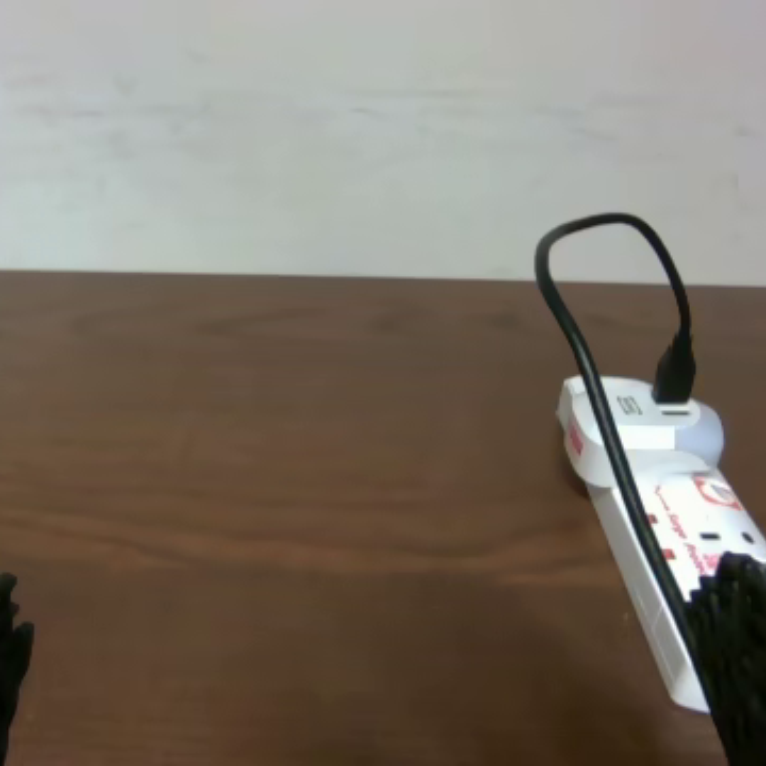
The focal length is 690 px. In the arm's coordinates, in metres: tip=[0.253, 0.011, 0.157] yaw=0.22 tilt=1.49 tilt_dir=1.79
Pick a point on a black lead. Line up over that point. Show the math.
Black lead: at (675, 371)
Where the gripper would land: below the image
Gap right in the image ≈ 0.156 m
Gap up in the image ≈ 0.223 m
Image right, in the arm's axes = (cos(yaw), sin(yaw)) = (cos(0.22), sin(0.22)) = (0.976, 0.218)
Image up, in the arm's axes = (-sin(yaw), cos(yaw)) = (-0.218, 0.976)
Move = gap right * image right + gap up * image up = 0.156 * (0.976, 0.218) + 0.223 * (-0.218, 0.976) = (0.104, 0.252) m
Goal = tip + move = (0.253, 0.011) + (0.104, 0.252) = (0.357, 0.263) m
Distance to move = sqrt(0.104^2 + 0.252^2) = 0.273 m
Lined up before moving (within 0.02 m)? 0.273 >= 0.02, so no
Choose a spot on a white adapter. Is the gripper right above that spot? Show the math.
White adapter: at (647, 418)
Where the gripper would land: below the image
Gap right in the image ≈ 0.143 m
Gap up in the image ≈ 0.212 m
Image right, in the arm's axes = (cos(yaw), sin(yaw)) = (cos(0.22), sin(0.22)) = (0.976, 0.218)
Image up, in the arm's axes = (-sin(yaw), cos(yaw)) = (-0.218, 0.976)
Move = gap right * image right + gap up * image up = 0.143 * (0.976, 0.218) + 0.212 * (-0.218, 0.976) = (0.093, 0.238) m
Goal = tip + move = (0.253, 0.011) + (0.093, 0.238) = (0.346, 0.249) m
Distance to move = sqrt(0.093^2 + 0.238^2) = 0.256 m
Lined up (within 0.02 m)? 0.256 >= 0.02, so no
